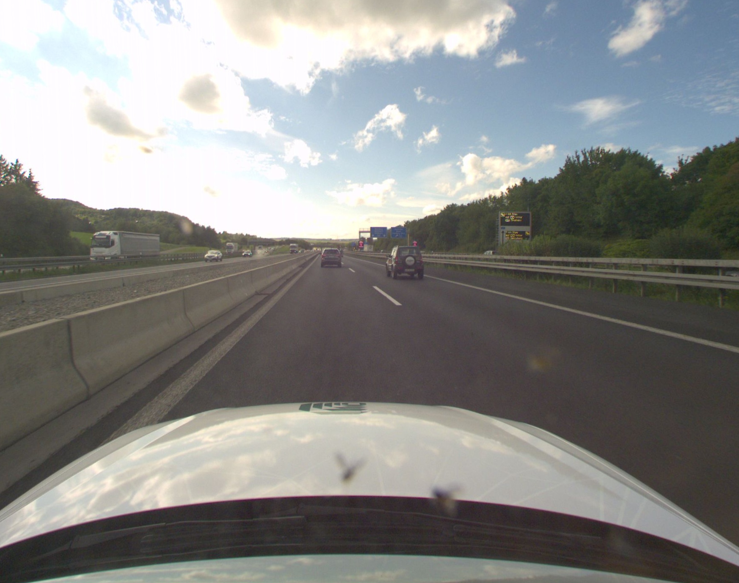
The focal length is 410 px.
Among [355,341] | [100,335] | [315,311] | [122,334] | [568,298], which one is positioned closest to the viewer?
[100,335]

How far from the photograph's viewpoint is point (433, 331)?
7.84 m

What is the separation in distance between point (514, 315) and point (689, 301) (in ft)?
21.1

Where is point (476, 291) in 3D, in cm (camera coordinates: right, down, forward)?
(375, -7, 1529)

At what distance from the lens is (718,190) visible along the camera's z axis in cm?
4007

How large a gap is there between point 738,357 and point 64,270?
37710 mm

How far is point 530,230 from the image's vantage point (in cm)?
6516

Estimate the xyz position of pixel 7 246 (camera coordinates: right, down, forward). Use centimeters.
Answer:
(-4228, -504, 4339)

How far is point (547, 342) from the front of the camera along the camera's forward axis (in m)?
7.03

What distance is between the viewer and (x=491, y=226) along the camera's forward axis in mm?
78237

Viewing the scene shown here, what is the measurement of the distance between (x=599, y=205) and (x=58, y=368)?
2014 inches

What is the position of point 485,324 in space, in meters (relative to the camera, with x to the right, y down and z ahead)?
(2.25, 0.62, 8.60)

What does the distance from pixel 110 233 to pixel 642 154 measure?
215ft

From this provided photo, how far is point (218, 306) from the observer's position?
31.9ft

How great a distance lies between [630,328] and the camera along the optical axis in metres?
8.19

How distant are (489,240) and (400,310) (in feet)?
244

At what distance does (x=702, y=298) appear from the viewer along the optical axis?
12.8 meters

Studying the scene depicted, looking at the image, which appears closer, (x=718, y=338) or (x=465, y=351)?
(x=465, y=351)

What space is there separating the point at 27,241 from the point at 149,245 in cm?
1498

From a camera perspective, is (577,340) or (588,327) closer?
(577,340)

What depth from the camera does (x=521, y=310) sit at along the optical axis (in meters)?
10.6

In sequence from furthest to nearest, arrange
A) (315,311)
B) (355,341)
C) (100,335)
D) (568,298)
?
(568,298) > (315,311) > (355,341) > (100,335)
